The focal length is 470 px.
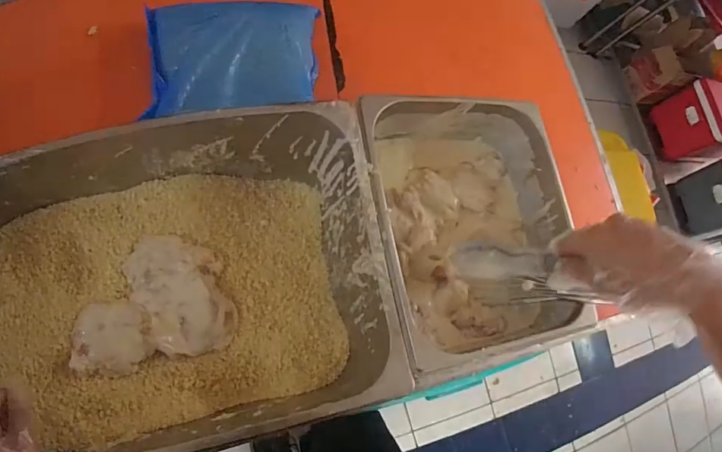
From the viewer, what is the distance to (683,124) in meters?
1.599

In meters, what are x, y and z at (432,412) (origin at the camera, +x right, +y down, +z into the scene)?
(0.198, 0.543, 1.283)

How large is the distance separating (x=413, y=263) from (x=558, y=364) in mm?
1152

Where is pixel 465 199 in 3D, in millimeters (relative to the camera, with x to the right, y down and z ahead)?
(136, -36, 603)

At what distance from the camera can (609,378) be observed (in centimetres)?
147.5

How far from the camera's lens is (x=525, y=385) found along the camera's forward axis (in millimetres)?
1376

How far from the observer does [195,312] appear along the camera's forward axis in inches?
19.37

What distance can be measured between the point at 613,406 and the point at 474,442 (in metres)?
0.598

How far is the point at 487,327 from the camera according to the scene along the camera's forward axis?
1.863 feet

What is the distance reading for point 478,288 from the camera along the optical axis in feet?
1.864

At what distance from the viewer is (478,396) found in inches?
52.01

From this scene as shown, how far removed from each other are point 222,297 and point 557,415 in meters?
1.315

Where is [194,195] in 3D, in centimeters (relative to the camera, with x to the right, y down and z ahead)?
(-20.0, -4.1, 53.7)

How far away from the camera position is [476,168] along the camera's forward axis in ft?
2.099

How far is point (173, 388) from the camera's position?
47.0 cm
